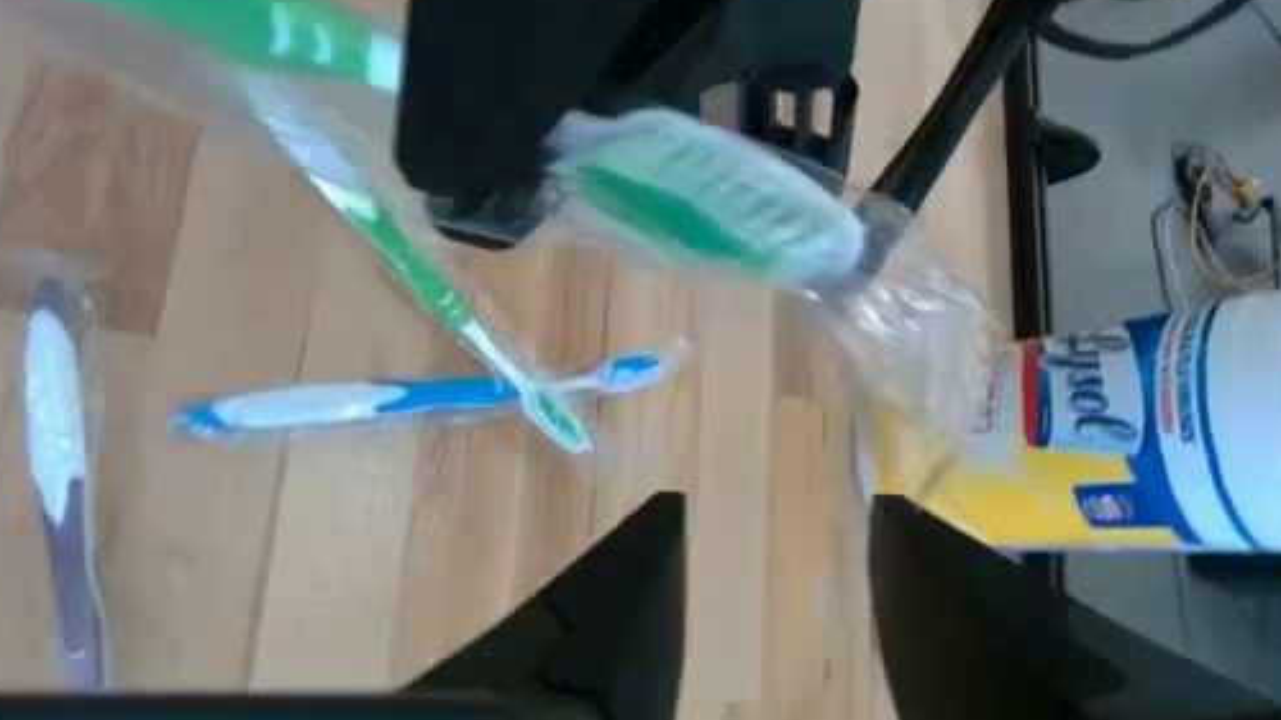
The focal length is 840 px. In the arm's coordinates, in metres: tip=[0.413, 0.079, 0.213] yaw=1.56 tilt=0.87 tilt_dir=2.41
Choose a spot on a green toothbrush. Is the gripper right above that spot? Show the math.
Green toothbrush: pixel (700, 198)
Going straight down, the gripper lands at: (322, 565)
Offset right in the image ≈ -0.029 m, ignoring height (the point only appears right of the landing spot because of the viewpoint)
Offset up in the image ≈ 0.030 m
Image right, in the arm's axes = (cos(yaw), sin(yaw)) = (cos(1.56), sin(1.56)) = (0.011, 1.000)
Image up, in the arm's axes = (-sin(yaw), cos(yaw)) = (-1.000, 0.011)
Move = offset right × image right + offset up × image up = -0.029 × (0.011, 1.000) + 0.030 × (-1.000, 0.011) = (-0.030, -0.029) m
Target = tip + move = (0.413, 0.079) + (-0.030, -0.029) = (0.383, 0.050) m
Length of the move = √((-0.030)² + (-0.029)²) = 0.042 m
Lined up (within 0.02 m)? 0.042 ≥ 0.02, so no
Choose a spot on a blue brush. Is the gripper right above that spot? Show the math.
Blue brush: pixel (393, 400)
Going straight down, the gripper lands at: (322, 565)
Offset right in the image ≈ 0.016 m
Offset up in the image ≈ 0.058 m
Image right, in the arm's axes = (cos(yaw), sin(yaw)) = (cos(1.56), sin(1.56)) = (0.011, 1.000)
Image up, in the arm's axes = (-sin(yaw), cos(yaw)) = (-1.000, 0.011)
Move = offset right × image right + offset up × image up = 0.016 × (0.011, 1.000) + 0.058 × (-1.000, 0.011) = (-0.058, 0.017) m
Target = tip + move = (0.413, 0.079) + (-0.058, 0.017) = (0.355, 0.096) m
Length of the move = √((-0.058)² + 0.017²) = 0.060 m
Lined up (within 0.02 m)? 0.060 ≥ 0.02, so no
